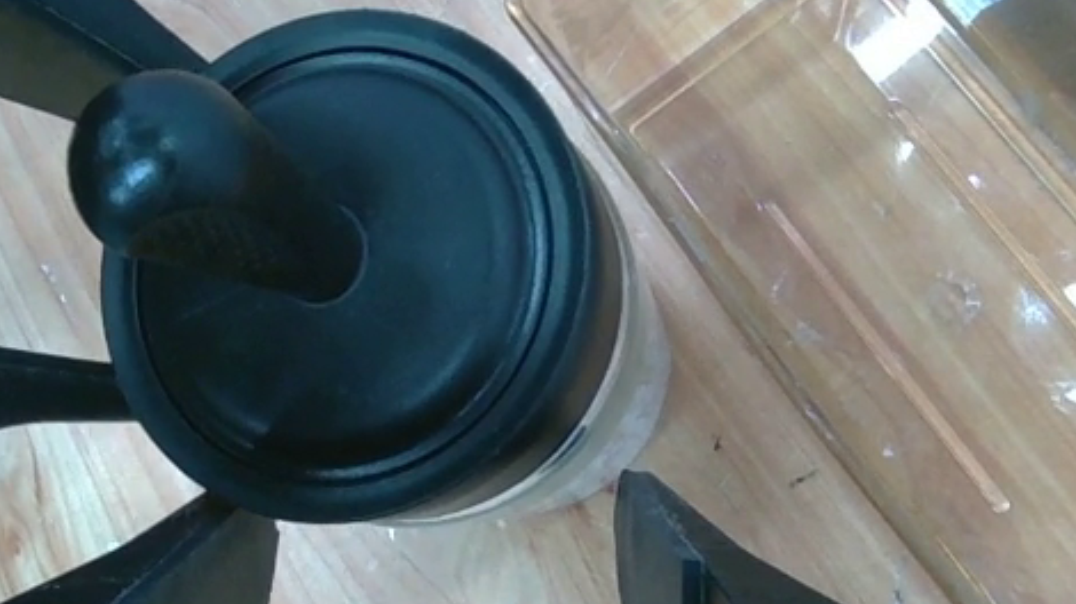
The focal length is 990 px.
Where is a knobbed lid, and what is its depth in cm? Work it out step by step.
Pixel: (365, 406)
Endpoints: (247, 507), (501, 57)
Apparent size = sqrt((501 - 247)^2 + (507 - 57)^2) = 517 px
Actual size ≈ 5.9 cm
Depth = focal length * actual size / apparent size = 990 * 5.9 / 517 = 11.3 cm
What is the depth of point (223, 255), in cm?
9.0
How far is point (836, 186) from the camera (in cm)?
20.6
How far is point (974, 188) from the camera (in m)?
0.199
